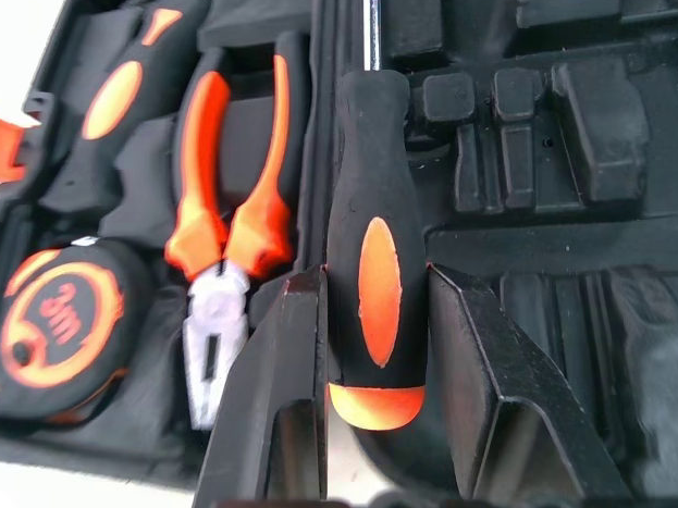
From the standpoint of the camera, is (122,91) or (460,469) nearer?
(460,469)

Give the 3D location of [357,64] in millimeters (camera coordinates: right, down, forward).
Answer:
(7, -67, 151)

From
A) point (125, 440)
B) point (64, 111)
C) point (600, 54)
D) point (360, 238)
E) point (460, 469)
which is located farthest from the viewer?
point (64, 111)

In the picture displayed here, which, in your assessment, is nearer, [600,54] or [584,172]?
[584,172]

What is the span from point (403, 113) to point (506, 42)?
8.8 cm

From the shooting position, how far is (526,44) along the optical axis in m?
0.157

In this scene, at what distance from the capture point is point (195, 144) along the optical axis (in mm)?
154

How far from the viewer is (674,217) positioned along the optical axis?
0.129m

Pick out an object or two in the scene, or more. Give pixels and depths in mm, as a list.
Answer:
- screwdriver (374, 267): 85 mm

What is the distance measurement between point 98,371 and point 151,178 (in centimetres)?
6.9

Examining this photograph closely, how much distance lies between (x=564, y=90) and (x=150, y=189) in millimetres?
144

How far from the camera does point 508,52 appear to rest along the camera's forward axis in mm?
159

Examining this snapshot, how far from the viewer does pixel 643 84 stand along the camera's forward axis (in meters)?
0.146

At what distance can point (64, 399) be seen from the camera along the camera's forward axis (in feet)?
0.433

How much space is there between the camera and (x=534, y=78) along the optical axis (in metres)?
0.138

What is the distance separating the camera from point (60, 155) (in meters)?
0.177

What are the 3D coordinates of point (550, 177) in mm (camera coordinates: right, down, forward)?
(66, -24, 134)
